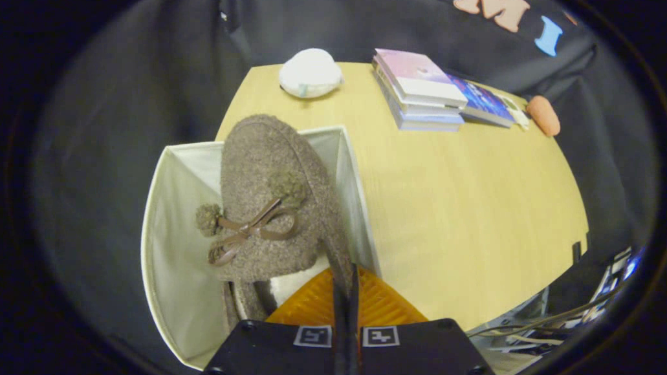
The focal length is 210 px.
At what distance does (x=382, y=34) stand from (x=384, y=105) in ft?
1.341

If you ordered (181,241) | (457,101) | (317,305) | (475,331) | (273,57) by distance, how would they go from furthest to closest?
(273,57) > (457,101) > (475,331) > (181,241) > (317,305)

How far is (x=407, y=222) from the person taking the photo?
31.0 cm

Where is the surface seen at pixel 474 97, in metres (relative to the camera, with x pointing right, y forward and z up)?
(0.367, 0.424, 0.278)

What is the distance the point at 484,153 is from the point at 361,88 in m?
0.362

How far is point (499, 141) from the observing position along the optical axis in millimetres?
433

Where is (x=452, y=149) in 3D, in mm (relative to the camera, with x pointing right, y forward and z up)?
(254, 400, 95)

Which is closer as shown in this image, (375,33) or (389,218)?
(389,218)

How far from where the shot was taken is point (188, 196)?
0.198 meters

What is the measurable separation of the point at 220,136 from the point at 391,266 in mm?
423

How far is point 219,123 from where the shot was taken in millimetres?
663

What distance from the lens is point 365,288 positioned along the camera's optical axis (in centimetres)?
11.0

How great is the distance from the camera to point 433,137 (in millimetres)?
415

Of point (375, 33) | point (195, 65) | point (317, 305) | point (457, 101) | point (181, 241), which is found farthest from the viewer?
point (375, 33)

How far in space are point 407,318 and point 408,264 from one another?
0.729 ft

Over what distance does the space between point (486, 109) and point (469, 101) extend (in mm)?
60

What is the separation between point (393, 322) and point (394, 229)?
24.2 cm

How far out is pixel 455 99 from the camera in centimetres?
35.5

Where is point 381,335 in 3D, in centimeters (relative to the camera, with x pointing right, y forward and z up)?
(1.6, 5.9, -6.3)

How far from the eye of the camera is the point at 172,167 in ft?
0.565

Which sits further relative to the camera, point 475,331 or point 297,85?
point 297,85

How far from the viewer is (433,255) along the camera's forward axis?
11.05 inches
